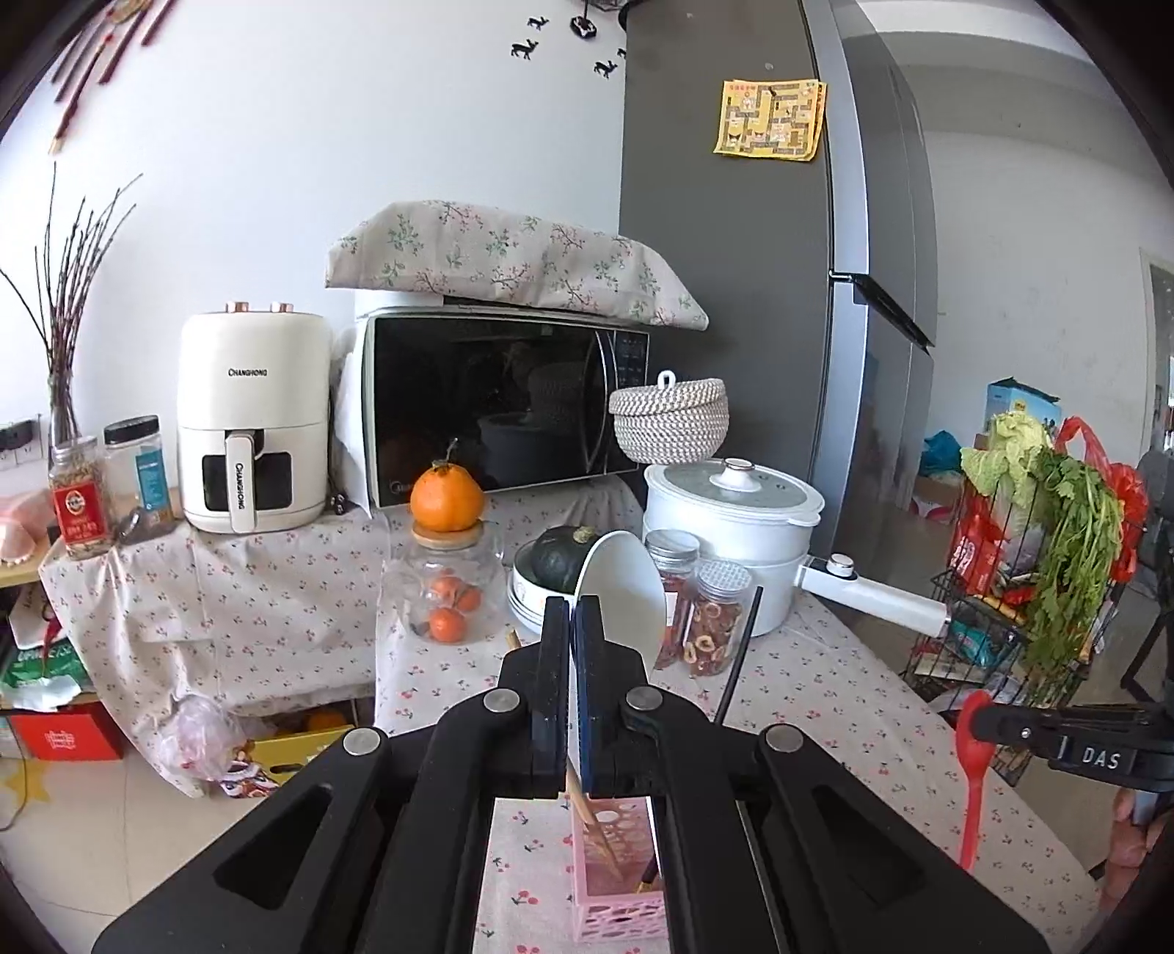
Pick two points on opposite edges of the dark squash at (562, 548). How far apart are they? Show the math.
Real size ≈ 8.2 cm
Endpoints: (544, 586), (573, 526)
Apparent size = √((573 - 544)² + (586 - 526)²) = 67 px
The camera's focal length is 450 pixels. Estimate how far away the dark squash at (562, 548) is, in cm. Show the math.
Distance = focal length · real size / apparent size = 450 · 8.2 / 67 = 55.1 cm
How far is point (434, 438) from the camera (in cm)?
56.3
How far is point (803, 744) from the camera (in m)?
0.06
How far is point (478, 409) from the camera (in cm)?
59.1
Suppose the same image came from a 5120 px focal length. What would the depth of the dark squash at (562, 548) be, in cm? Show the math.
Distance = focal length · real size / apparent size = 5120 · 8.2 / 67 = 626.6 cm
